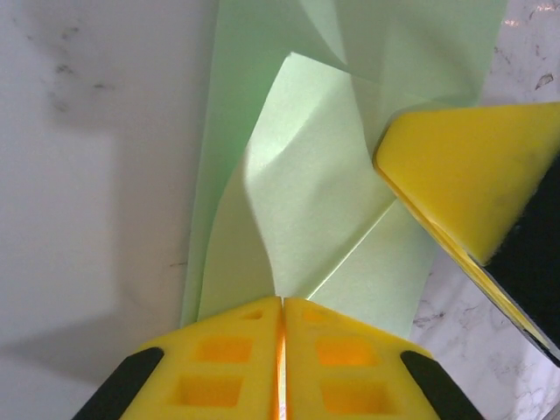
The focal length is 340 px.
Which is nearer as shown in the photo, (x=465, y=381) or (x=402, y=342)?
(x=402, y=342)

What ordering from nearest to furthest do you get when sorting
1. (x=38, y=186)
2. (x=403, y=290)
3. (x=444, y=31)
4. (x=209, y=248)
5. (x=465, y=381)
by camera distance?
(x=38, y=186) → (x=209, y=248) → (x=444, y=31) → (x=403, y=290) → (x=465, y=381)

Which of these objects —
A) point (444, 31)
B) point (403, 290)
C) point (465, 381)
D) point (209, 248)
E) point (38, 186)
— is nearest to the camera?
point (38, 186)

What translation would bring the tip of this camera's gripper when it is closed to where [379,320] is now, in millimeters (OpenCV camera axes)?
(35, 10, 26)

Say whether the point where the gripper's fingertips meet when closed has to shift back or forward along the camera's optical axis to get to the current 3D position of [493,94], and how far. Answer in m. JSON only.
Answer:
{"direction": "forward", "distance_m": 0.025}

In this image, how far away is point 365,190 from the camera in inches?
3.80

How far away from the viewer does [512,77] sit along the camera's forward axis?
0.124 m

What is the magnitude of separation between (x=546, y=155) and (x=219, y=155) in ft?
0.203

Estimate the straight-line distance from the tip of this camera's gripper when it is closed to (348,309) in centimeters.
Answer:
2.6

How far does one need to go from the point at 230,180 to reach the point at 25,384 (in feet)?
0.175

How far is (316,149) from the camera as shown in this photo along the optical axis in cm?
8.3

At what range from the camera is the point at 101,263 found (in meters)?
0.063

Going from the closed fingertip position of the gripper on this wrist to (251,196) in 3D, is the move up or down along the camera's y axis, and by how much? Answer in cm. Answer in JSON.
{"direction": "up", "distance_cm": 3.2}

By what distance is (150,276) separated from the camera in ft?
0.227

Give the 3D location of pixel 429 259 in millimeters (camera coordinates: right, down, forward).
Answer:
(57, 19, 129)

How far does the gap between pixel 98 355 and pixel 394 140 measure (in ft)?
0.278

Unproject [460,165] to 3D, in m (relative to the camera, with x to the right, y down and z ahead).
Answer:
(0.040, -0.009, 0.074)

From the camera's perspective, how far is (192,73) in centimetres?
6.2

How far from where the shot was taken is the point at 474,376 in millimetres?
201

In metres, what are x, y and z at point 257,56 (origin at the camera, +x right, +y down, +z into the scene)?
(-0.004, -0.030, 0.068)

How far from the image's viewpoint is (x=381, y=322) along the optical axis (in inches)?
4.83

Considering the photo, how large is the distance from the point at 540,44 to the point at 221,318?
15.0 centimetres

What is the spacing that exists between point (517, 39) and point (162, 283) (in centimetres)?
13.9

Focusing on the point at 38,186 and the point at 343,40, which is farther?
the point at 343,40

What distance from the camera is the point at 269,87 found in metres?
0.071

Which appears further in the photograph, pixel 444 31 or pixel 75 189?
pixel 444 31

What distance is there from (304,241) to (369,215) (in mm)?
24
